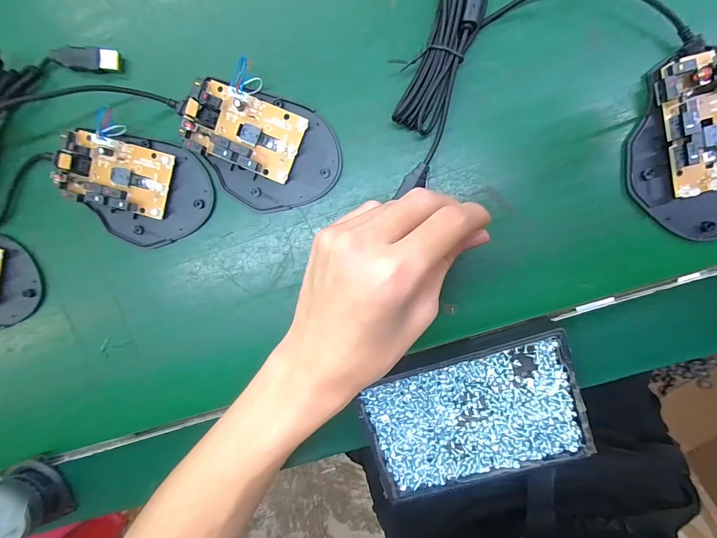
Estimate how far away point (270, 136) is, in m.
0.220
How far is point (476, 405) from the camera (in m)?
0.226
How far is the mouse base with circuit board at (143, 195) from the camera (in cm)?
23.7
